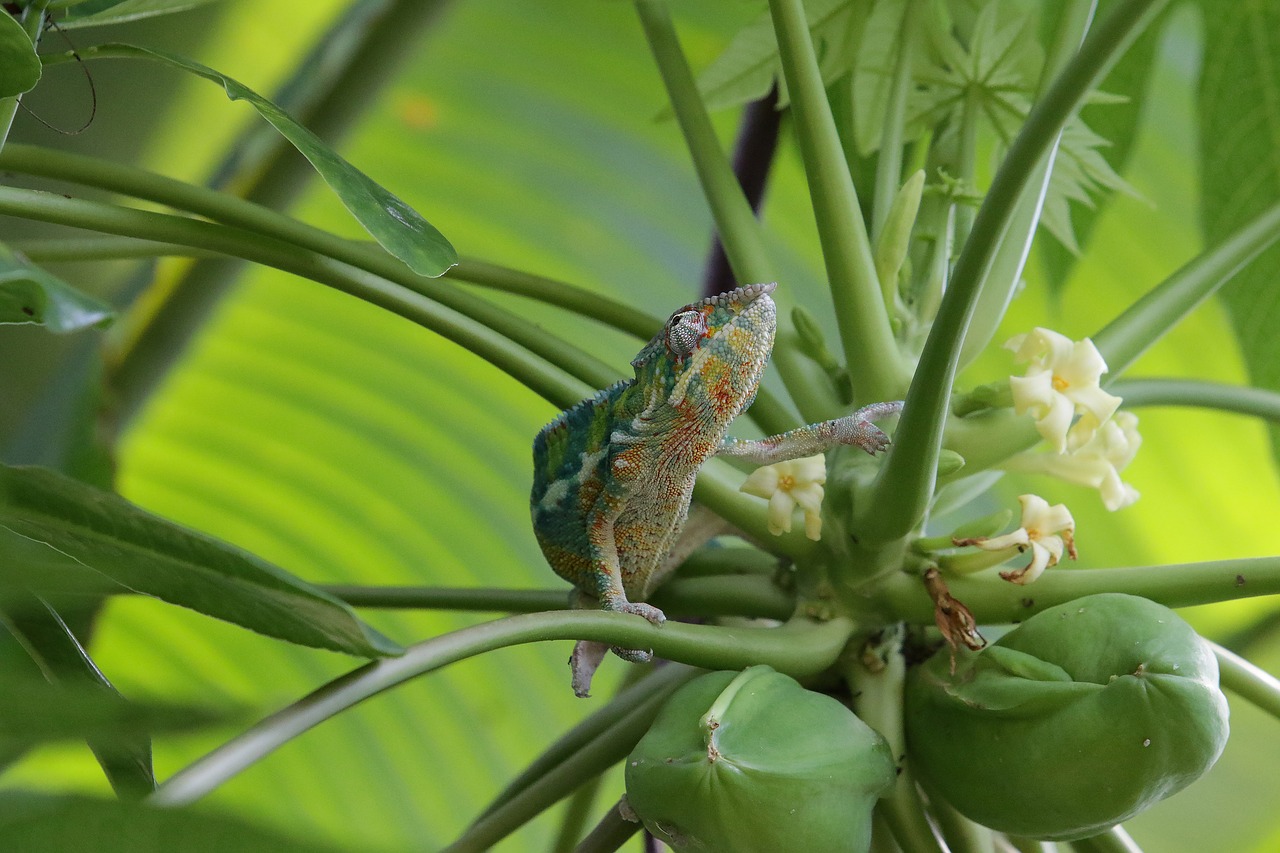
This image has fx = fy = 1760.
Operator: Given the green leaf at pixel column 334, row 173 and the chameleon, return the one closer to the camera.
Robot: The green leaf, I think.
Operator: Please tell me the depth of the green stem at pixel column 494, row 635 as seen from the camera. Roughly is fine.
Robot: 51 cm, roughly.
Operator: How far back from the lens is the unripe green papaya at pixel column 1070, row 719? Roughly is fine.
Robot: I'd say 55 cm.
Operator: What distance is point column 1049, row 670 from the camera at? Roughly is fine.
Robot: That's 56 cm.
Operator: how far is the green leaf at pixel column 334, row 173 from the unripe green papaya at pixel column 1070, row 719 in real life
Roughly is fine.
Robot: The distance is about 29 cm.
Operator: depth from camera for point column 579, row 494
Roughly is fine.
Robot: It's roughly 69 cm from the lens.
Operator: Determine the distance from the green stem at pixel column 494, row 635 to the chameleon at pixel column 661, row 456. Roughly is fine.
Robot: I'd say 16 cm.
